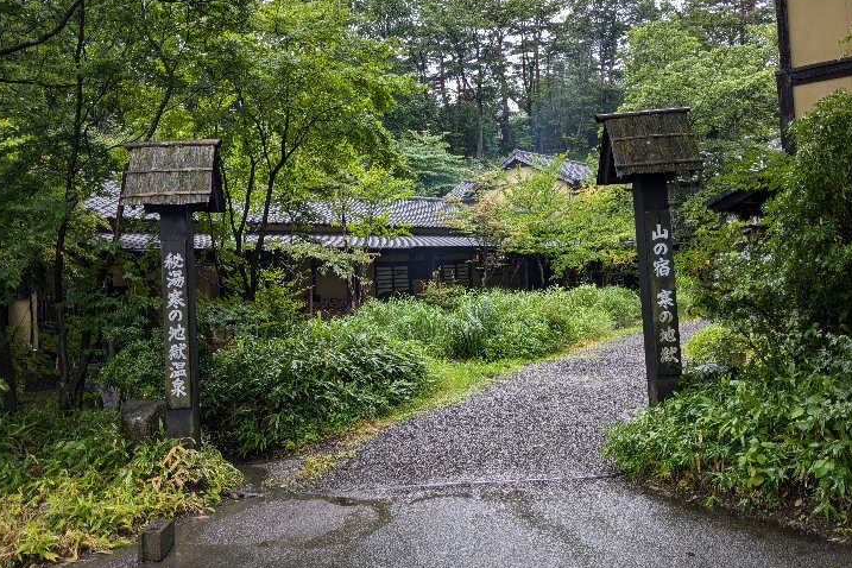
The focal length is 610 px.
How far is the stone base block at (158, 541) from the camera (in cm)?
417.2
